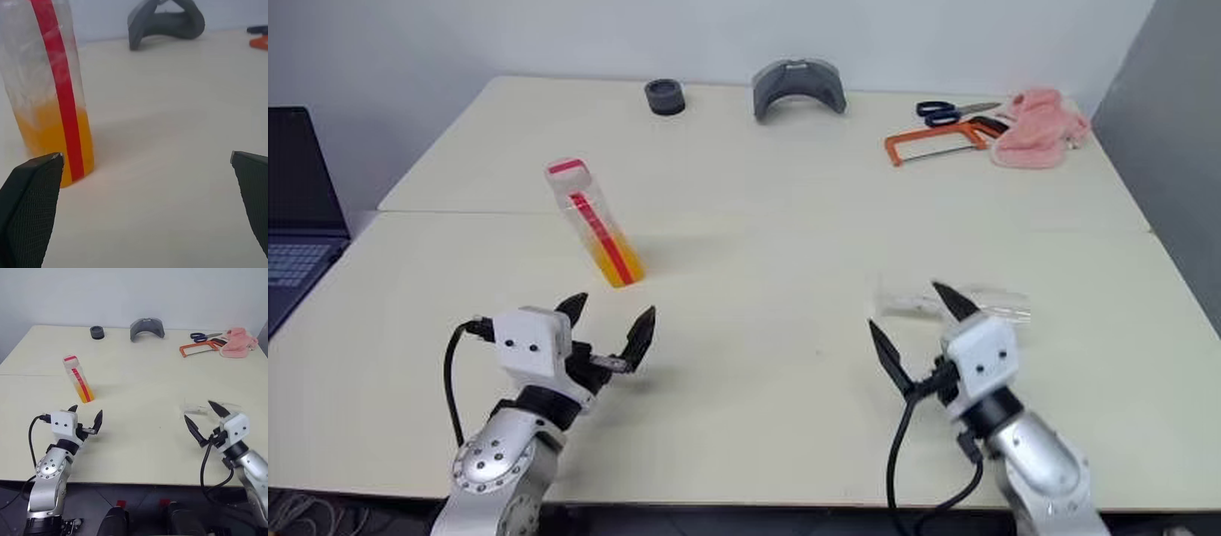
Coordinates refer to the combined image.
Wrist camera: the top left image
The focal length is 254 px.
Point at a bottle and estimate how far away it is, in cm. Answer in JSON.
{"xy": [41, 80], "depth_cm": 17.1}
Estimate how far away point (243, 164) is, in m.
0.095
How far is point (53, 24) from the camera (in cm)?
15.8
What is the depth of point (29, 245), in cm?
6.8
